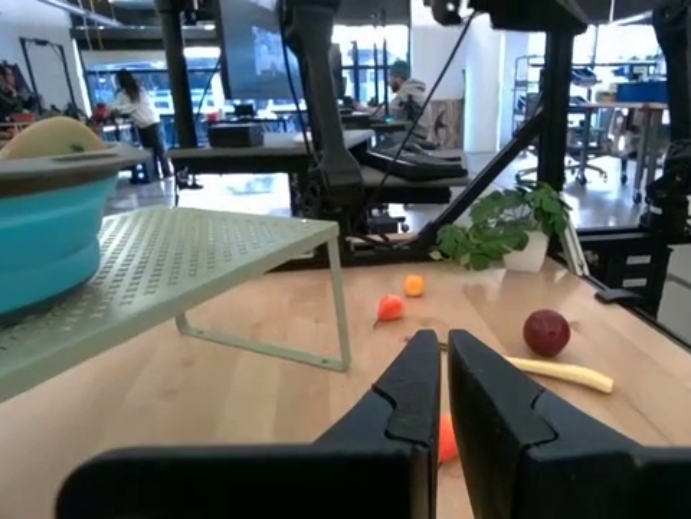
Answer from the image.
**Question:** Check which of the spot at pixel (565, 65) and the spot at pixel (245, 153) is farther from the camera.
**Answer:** The spot at pixel (245, 153).

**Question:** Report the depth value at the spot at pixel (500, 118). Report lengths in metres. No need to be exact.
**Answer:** Approx. 4.41 metres.

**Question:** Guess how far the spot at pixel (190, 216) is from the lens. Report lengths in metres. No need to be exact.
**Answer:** Approx. 0.47 metres.

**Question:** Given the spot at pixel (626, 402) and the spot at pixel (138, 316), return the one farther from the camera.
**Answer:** The spot at pixel (626, 402).

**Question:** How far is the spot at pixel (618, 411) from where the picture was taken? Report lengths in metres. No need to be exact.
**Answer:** Approx. 0.37 metres.

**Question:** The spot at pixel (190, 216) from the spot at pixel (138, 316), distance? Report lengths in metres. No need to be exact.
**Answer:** Approx. 0.23 metres.

